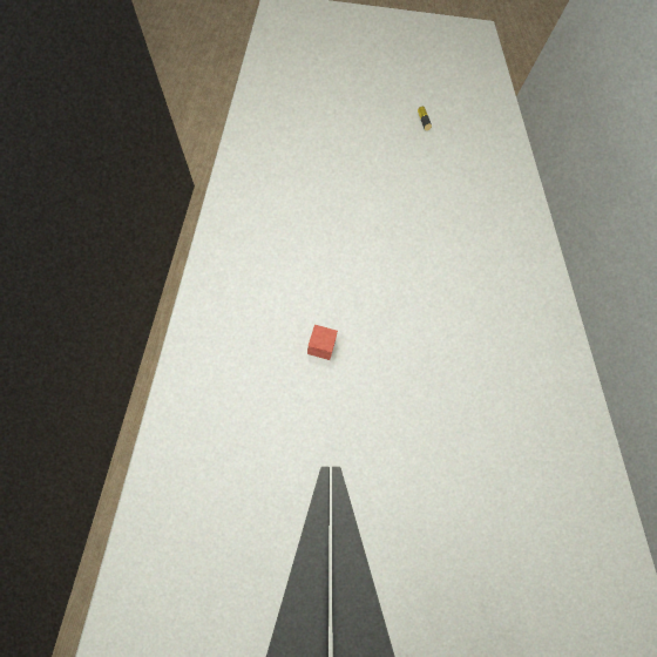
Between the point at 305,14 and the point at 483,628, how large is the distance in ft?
3.580

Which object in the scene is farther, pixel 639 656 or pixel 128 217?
pixel 128 217

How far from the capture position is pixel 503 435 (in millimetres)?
402

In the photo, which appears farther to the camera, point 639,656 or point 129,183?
point 129,183

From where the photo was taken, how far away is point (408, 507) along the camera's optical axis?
36.2cm

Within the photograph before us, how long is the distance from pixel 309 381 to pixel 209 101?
166.2 centimetres

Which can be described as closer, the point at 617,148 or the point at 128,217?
the point at 617,148

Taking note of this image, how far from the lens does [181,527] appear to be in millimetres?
339

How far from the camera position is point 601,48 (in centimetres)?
68.4

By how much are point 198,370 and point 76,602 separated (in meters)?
0.796

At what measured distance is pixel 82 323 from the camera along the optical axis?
2.464 feet

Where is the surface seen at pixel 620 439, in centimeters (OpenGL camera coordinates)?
(48.4, -18.4, -57.5)

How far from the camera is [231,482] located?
1.178 feet

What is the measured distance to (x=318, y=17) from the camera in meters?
0.769

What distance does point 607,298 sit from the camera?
62.3cm

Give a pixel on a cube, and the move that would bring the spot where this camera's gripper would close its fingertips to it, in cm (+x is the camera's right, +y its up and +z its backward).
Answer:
[322,341], offset (-0.8, 3.1, -28.9)

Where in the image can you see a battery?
(424, 117)

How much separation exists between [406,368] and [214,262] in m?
0.292

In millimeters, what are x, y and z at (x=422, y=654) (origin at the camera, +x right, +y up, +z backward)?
(85, -293, -312)
